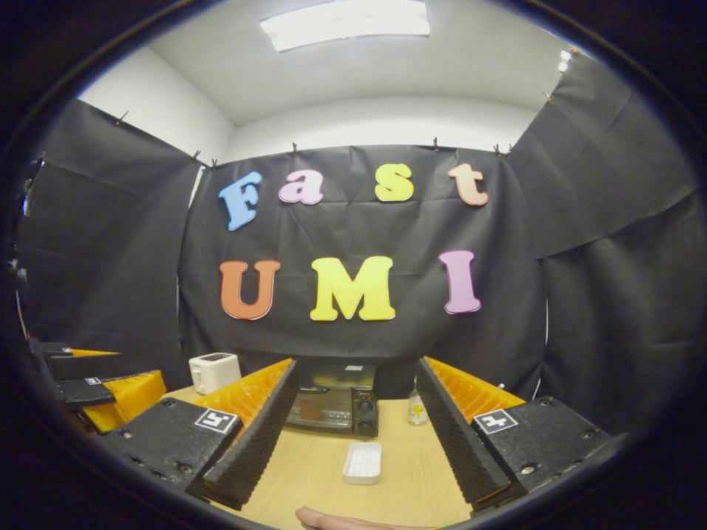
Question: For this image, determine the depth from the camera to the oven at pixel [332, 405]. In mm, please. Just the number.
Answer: 517

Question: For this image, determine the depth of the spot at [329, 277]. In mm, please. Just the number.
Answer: 1022

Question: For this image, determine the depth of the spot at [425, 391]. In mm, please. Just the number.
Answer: 124

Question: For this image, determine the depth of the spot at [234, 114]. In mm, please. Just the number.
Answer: 1773

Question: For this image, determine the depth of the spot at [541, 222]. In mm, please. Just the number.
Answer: 865

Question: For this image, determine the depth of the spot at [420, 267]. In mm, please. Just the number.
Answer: 994

